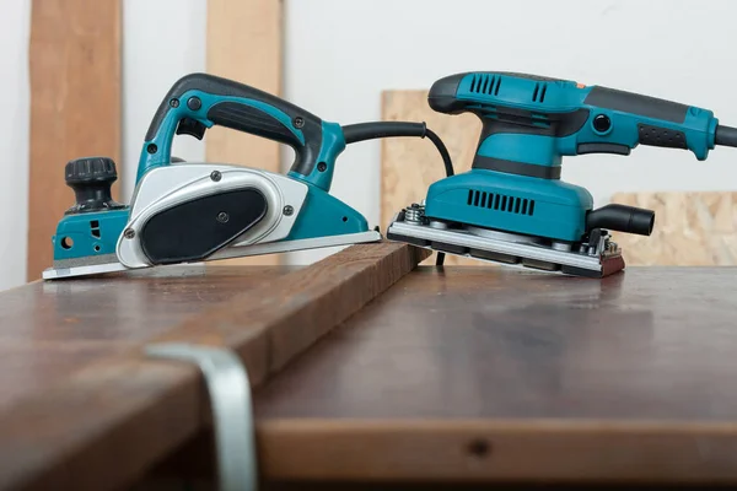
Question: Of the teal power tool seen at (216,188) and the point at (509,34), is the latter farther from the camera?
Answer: yes

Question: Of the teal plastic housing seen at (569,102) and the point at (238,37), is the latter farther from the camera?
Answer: yes

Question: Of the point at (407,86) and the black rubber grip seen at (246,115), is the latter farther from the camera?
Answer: no

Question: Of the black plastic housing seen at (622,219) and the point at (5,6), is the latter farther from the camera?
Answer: yes

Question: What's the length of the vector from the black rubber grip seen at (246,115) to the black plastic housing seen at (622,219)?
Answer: 0.342 m

